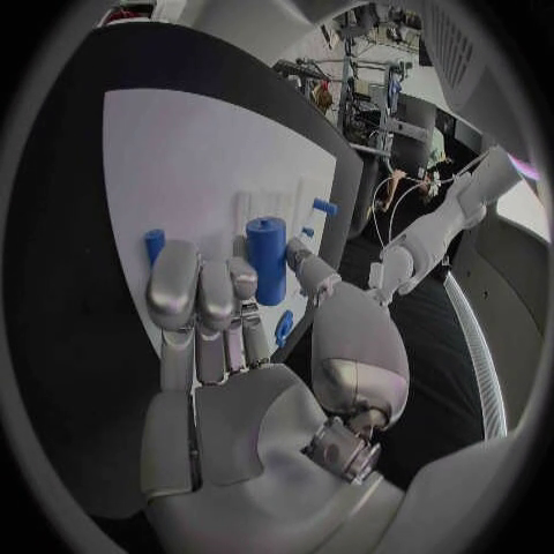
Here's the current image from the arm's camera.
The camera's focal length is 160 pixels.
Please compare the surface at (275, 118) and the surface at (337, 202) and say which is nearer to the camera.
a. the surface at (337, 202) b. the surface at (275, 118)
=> b
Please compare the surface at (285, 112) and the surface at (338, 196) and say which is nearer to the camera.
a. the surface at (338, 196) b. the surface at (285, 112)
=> b
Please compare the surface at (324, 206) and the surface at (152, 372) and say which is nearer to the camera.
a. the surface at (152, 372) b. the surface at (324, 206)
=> a
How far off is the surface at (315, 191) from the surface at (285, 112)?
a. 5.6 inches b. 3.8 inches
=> a
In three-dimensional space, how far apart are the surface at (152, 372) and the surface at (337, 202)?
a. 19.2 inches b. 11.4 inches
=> a
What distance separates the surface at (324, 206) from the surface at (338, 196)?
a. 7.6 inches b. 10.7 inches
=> a
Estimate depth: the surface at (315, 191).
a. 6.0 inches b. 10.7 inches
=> b
